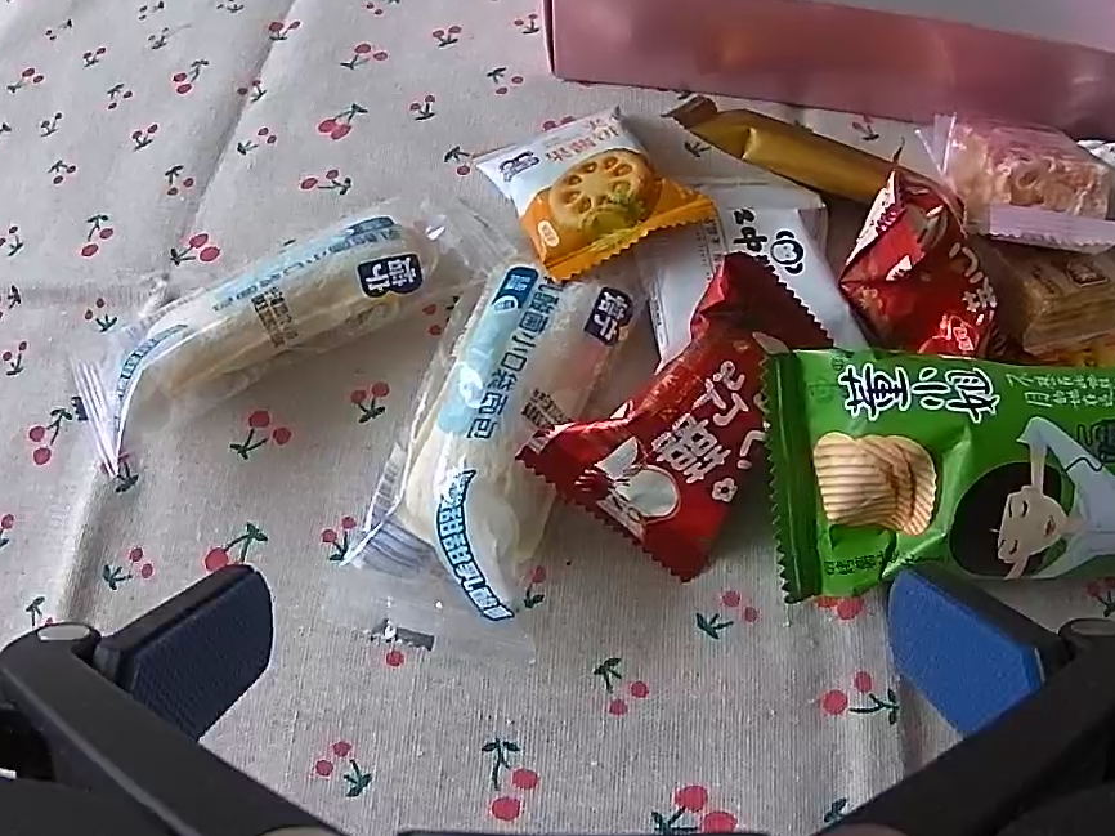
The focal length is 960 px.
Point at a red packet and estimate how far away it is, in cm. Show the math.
Location: (672, 447)
Opposite edges: (601, 518), (810, 323)
Apparent span = sqrt((810 - 601)**2 + (518 - 323)**2) = 286 px
Real span ~ 6.8 cm
Depth = focal length * real span / apparent span = 960 * 6.8 / 286 = 22.8 cm
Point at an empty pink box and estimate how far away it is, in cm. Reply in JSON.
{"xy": [872, 58], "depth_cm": 28.9}
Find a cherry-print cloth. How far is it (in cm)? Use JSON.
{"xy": [72, 92], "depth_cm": 32.9}
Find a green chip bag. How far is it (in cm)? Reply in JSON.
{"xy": [986, 473], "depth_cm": 18.9}
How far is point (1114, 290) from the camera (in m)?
0.238
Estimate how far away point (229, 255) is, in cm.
28.0
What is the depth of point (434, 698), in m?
0.205
